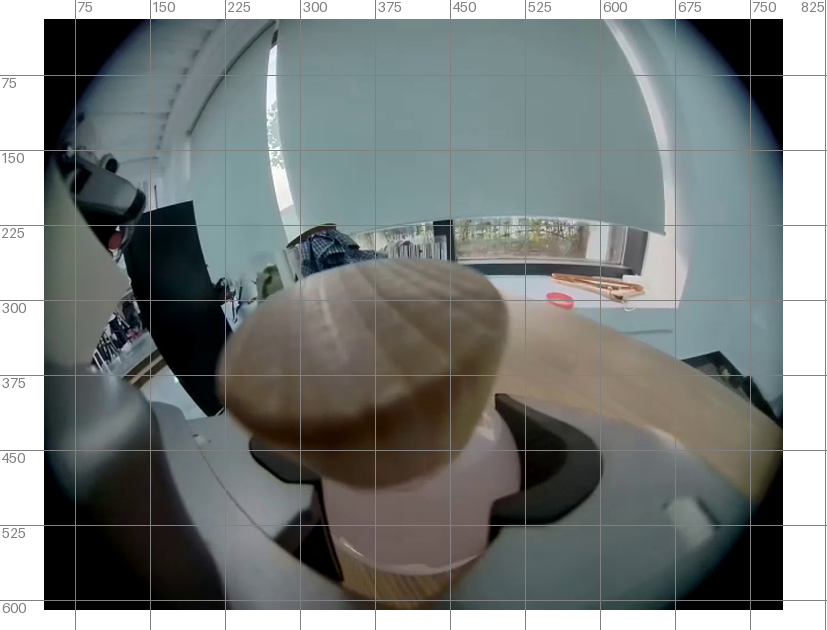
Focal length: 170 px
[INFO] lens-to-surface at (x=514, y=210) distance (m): 0.483
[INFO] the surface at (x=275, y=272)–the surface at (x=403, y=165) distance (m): 0.754
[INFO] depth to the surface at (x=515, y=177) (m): 0.431
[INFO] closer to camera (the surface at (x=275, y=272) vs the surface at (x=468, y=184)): surface at (x=468, y=184)
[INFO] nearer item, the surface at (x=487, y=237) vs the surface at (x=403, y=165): surface at (x=403, y=165)
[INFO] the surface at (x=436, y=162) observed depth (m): 0.486
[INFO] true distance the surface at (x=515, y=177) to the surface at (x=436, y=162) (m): 0.268
